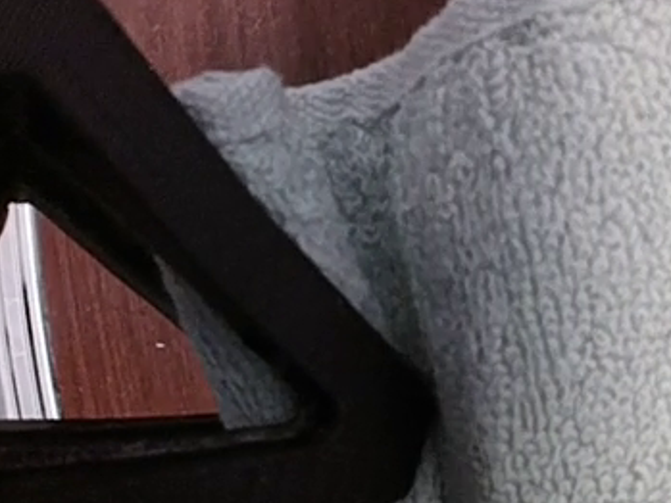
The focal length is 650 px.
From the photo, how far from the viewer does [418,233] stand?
76 millimetres

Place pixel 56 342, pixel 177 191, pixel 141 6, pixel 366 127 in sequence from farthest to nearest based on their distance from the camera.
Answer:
pixel 56 342, pixel 141 6, pixel 366 127, pixel 177 191

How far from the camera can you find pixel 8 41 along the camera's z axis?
0.045m

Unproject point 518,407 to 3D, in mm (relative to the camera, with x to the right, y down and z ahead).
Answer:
(20, 17, 67)

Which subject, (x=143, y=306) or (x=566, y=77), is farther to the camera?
(x=143, y=306)

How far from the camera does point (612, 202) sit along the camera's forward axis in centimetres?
6.0

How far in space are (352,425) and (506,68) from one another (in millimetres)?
43

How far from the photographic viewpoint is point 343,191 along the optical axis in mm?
82

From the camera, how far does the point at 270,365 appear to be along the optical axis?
7.0cm

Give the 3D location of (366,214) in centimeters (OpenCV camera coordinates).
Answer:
(0.4, -0.5, 8.1)

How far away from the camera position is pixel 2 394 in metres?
0.233

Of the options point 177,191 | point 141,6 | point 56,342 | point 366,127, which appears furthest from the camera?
point 56,342

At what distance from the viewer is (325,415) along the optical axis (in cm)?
7.1

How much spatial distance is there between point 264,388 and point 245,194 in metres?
0.022

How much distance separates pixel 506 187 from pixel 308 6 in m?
0.058

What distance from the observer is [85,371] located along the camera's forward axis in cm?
17.5

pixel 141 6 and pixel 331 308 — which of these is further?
pixel 141 6

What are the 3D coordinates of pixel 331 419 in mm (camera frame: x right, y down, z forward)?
(-1, 19, 71)

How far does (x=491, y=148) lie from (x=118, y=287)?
11.6 centimetres

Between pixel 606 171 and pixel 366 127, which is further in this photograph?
pixel 366 127

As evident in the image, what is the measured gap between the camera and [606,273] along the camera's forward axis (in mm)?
61

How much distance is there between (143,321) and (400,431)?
0.090 meters

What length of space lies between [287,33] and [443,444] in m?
0.074
